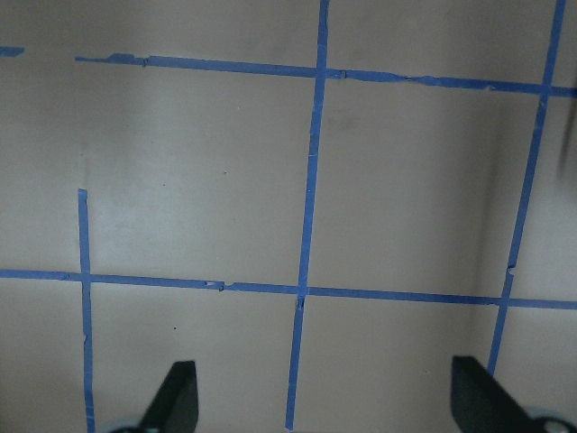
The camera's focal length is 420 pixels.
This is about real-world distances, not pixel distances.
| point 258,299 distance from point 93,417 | 26cm |
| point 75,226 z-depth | 46cm |
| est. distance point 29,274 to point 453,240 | 48cm |
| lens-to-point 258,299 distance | 49cm |
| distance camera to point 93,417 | 52cm |
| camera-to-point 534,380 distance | 52cm |
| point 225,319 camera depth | 49cm |
